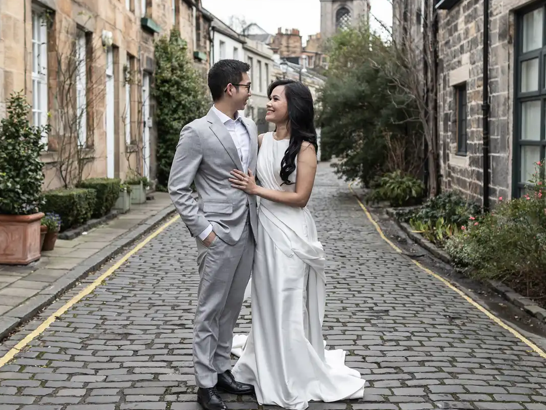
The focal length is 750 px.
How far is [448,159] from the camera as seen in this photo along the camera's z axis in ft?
47.8

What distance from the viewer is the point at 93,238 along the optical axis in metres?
10.9

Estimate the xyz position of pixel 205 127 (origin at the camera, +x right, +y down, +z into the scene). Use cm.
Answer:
(-38, -44, 422)

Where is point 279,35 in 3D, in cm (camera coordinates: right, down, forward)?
(63, -1611, 7061)

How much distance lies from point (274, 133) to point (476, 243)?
4.62 metres

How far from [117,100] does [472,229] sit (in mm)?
9249

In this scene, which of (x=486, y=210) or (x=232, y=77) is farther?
(x=486, y=210)

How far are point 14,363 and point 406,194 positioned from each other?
11.9 meters

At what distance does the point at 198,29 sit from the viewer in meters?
26.9

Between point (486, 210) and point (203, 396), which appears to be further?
point (486, 210)

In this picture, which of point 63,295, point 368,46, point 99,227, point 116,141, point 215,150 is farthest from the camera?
point 368,46

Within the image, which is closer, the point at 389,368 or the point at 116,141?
the point at 389,368

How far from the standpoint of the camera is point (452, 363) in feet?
17.2

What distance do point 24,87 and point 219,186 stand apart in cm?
681

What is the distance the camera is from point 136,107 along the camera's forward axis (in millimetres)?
17416

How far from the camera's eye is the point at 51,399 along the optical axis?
4.48 m

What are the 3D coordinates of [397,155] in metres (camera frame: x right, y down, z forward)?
(2.87, -1.14, 17.23)

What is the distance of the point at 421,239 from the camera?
11261mm

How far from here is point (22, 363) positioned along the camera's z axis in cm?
520

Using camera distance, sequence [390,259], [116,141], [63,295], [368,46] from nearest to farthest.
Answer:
[63,295] < [390,259] < [116,141] < [368,46]

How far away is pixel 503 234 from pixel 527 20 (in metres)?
3.49

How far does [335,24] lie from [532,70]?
66.7 meters

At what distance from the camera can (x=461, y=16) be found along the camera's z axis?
12.6m
